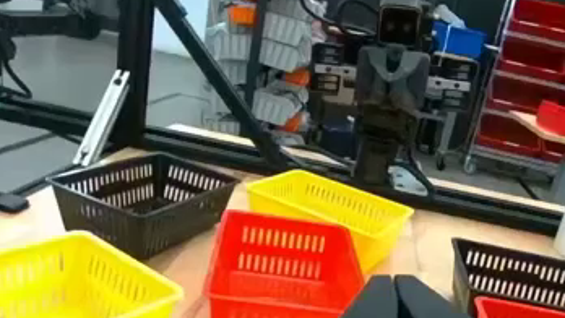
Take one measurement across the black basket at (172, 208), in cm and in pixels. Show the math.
Physical span ≈ 15.7 cm
Edge pixels: (66, 225), (233, 186)
Span in pixels = sqrt((233 - 66)^2 + (225 - 186)^2) = 171 px
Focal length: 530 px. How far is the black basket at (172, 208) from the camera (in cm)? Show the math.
Depth = focal length * physical span / span in pixels = 530 * 15.7 / 171 = 48.7 cm
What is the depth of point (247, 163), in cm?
75.4
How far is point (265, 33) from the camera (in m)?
2.62
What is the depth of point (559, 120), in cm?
240.2
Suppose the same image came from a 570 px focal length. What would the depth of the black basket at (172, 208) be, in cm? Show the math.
Depth = focal length * physical span / span in pixels = 570 * 15.7 / 171 = 52.3 cm
